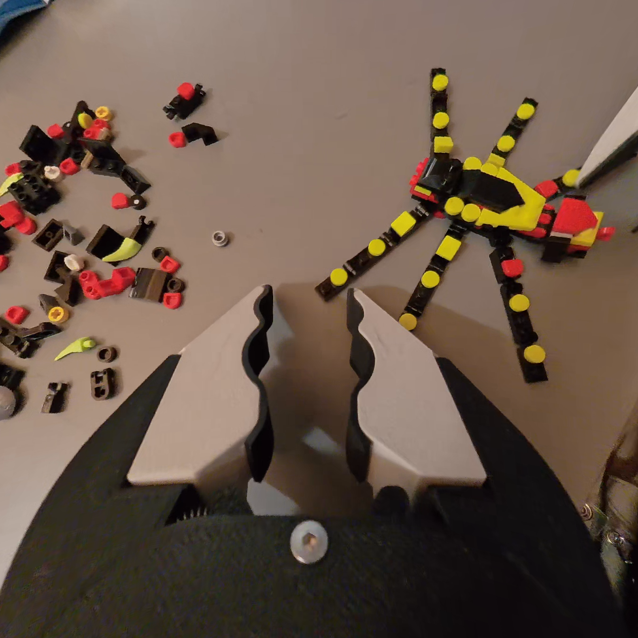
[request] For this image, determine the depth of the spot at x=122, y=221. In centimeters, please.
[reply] 17.0cm
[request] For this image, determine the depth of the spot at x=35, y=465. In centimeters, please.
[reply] 13.9cm
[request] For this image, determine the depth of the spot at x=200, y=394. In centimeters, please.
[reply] 8.1cm
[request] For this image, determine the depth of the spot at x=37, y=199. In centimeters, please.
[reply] 16.6cm
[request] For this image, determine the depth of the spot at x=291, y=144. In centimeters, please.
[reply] 18.1cm
